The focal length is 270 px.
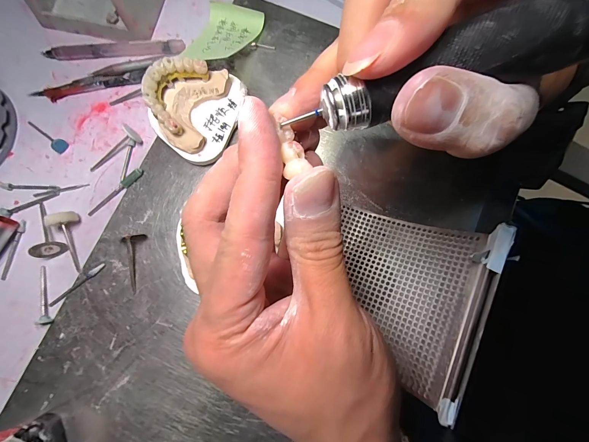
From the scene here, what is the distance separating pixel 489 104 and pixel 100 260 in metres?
0.252

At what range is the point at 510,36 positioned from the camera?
0.250ft

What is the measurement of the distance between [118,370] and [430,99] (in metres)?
0.248

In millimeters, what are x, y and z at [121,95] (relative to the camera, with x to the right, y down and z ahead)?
(-149, -109, 235)

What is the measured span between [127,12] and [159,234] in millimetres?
181

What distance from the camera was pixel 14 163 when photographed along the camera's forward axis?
0.739 feet

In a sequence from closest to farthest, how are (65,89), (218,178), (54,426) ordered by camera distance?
(218,178), (54,426), (65,89)

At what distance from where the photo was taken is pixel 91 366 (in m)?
0.197

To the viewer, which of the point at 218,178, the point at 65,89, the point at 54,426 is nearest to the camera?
the point at 218,178

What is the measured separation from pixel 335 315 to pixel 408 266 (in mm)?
110

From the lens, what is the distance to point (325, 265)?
95mm

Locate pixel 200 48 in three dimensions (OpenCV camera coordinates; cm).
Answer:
(-8.1, -14.7, 23.4)

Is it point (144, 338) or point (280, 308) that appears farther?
point (144, 338)

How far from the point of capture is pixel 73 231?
0.216m

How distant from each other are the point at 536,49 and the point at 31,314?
31.6 cm

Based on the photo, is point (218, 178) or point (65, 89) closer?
point (218, 178)

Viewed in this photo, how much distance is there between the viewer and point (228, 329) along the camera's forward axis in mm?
89

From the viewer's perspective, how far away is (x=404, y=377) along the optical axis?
156mm

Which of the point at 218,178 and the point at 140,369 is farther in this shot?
the point at 140,369

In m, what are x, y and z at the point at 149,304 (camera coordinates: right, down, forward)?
(-0.109, 0.063, 0.204)

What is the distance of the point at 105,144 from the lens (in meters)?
0.229

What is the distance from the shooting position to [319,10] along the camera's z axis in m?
0.250

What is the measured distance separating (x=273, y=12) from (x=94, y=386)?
1.114 feet
